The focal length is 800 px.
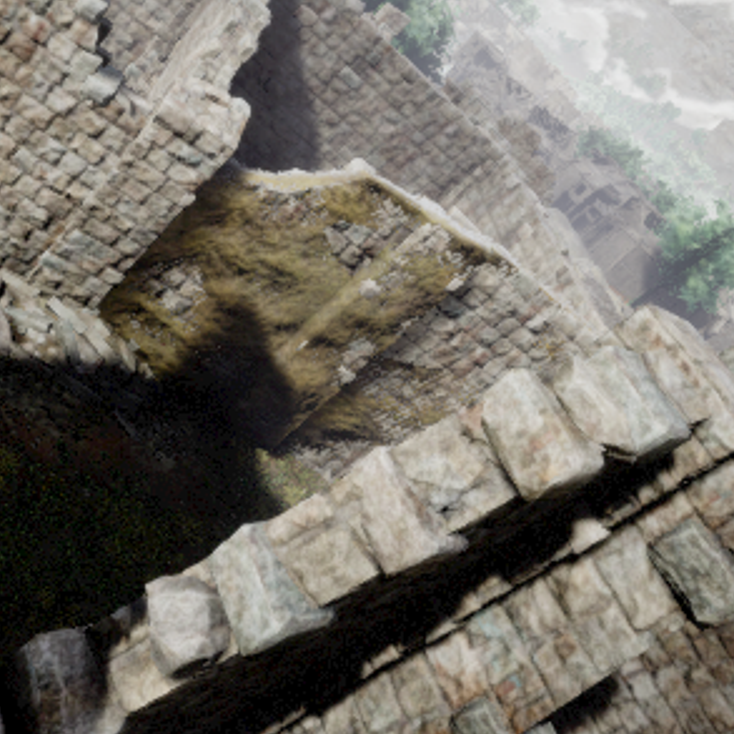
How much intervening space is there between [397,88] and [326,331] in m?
10.4

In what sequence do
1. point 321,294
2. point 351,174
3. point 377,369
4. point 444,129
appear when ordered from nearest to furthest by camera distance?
1. point 351,174
2. point 321,294
3. point 377,369
4. point 444,129

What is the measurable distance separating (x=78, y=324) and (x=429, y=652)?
9.15 metres

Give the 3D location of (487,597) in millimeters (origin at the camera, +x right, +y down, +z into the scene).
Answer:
(1012, 1974, 7429)

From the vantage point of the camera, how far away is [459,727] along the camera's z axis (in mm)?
7700

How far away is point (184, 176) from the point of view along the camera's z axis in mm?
12700

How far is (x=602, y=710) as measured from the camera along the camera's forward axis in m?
16.2

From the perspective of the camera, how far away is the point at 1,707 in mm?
5601

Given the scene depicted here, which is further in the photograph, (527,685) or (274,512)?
(274,512)

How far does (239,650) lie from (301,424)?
11.6 meters

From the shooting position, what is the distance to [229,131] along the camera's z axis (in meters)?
12.6

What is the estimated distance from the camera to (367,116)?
22.8 metres

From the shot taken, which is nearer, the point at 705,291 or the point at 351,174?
the point at 351,174

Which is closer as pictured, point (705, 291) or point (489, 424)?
point (489, 424)

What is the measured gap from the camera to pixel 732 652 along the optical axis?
49.6 ft

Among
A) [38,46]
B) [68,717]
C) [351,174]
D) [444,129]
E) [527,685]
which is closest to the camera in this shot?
[68,717]

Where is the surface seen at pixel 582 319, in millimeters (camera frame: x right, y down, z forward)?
(4149, -1024, 16213)

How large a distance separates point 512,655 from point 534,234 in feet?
48.7

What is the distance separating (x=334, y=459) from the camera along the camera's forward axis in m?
17.8

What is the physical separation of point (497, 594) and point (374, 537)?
230 cm

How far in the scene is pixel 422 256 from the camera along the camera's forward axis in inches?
560

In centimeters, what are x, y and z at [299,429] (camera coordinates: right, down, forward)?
(-150, 125, 1712)

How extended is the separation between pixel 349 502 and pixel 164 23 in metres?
18.6
